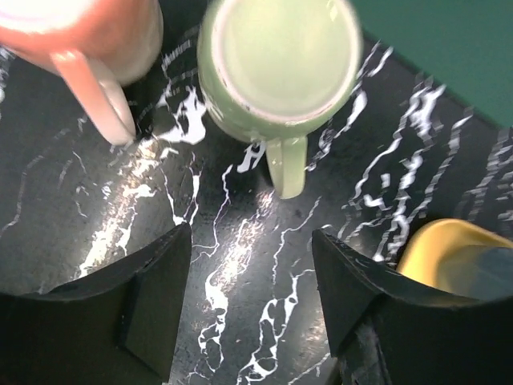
Query: Which way, left or right, is the wrong direction to pan the camera to centre the pink mug @ (81, 33)?
Result: right
Query: If a cursor that belongs on the pale green mug @ (280, 65) sat on the pink mug @ (81, 33) instead, which way would it be off, left or right?
Result: left
